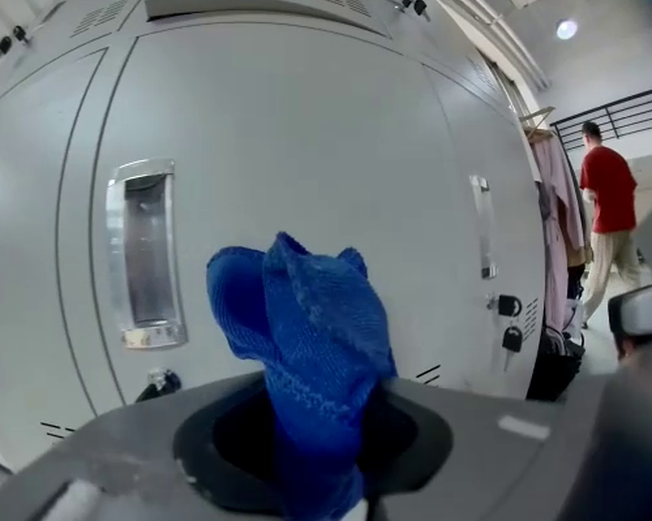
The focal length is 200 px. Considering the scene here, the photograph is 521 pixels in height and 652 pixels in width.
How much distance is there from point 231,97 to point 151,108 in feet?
0.174

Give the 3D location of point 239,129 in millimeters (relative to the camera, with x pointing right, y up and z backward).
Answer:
(-50, 80, -99)

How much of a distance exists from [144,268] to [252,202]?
71 millimetres

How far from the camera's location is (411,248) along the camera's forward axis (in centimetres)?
14.0

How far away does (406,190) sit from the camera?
14.0cm

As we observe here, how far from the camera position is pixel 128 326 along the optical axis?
0.243 ft

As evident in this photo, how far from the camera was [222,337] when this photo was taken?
0.094 meters

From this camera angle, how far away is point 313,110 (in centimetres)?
11.7

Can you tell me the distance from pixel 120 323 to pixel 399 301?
0.581 feet

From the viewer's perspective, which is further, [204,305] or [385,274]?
[385,274]

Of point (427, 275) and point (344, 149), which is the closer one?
point (344, 149)

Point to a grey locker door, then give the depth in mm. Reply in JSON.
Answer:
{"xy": [283, 126], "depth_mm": 109}

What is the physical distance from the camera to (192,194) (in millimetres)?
90

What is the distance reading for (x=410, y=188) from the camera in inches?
5.59

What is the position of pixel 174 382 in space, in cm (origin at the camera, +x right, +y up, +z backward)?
(-8.6, -7.1, -8.2)

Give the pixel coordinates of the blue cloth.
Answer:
[305, 334]

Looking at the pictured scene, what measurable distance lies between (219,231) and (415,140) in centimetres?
16.7

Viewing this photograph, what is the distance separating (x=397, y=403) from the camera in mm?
65
